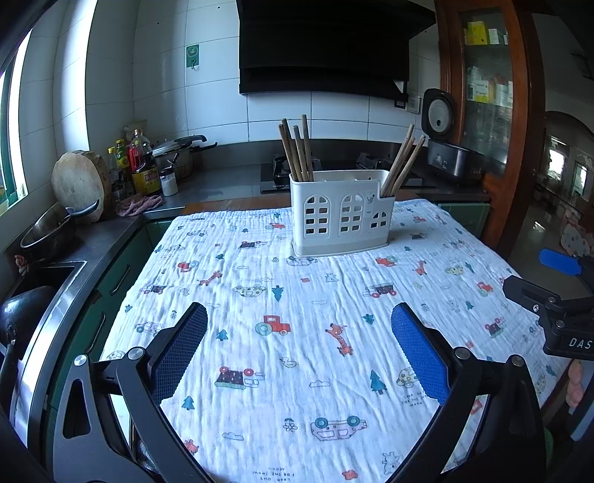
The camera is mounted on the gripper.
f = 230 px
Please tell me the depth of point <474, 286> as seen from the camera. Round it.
13in or so.
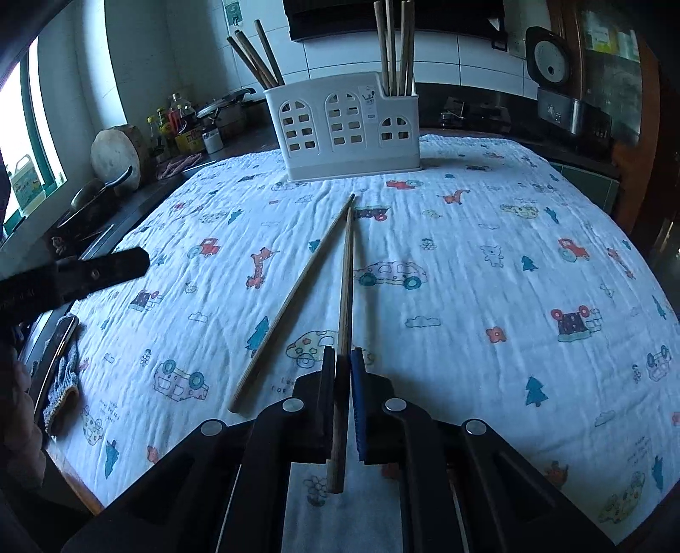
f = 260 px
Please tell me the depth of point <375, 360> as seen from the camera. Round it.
6in or so.
